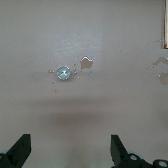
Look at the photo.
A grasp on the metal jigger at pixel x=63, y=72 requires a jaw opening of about 5.5 centimetres.
